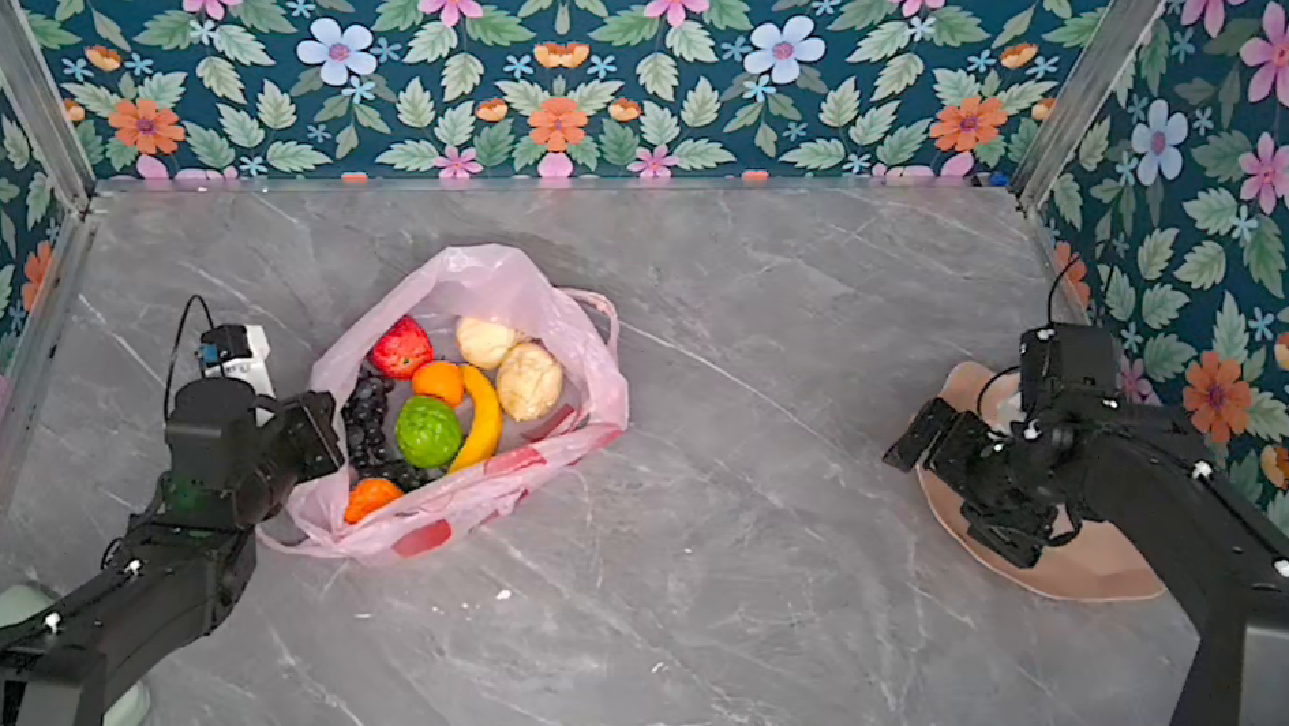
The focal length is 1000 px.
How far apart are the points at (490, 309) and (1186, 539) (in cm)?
61.8
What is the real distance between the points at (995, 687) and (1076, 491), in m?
0.306
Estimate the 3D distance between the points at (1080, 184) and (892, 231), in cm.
22.7
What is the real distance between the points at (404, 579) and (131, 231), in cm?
56.5
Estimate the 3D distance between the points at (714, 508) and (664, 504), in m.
0.047
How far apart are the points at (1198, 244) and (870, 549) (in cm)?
44.7
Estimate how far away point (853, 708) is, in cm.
84.4
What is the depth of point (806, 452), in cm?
101.5
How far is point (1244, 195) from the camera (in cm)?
92.8
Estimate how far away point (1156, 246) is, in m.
1.051
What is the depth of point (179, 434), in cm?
68.9
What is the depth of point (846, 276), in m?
1.146
